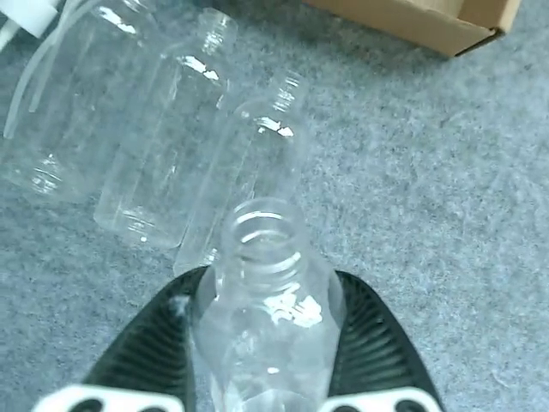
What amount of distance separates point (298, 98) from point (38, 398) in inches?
8.66

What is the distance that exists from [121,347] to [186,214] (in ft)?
0.428

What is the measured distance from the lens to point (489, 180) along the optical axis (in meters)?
0.220

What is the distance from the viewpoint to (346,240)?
0.219 m

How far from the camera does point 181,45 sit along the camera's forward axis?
7.96 inches

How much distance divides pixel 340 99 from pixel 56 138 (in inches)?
5.98

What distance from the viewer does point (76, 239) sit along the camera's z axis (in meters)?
0.208

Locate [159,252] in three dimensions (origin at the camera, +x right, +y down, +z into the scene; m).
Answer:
(-0.068, 0.025, 0.212)

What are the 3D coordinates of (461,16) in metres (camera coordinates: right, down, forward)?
(0.094, -0.100, 0.204)

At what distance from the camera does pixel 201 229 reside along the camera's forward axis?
0.212 m

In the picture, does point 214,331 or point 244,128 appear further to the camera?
point 244,128

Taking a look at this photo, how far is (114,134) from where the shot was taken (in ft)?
0.671

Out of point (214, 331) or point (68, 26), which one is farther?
point (68, 26)

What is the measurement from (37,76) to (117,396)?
0.189 meters

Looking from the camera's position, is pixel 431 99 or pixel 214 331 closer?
pixel 214 331

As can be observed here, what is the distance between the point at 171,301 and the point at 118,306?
0.130 m

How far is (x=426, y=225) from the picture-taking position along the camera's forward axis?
0.723 ft

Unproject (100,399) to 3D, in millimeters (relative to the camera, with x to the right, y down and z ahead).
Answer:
(-33, 35, 70)

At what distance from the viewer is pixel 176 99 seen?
20.5cm

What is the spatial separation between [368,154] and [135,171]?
12.6 centimetres

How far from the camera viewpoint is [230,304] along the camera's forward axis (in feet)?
0.348
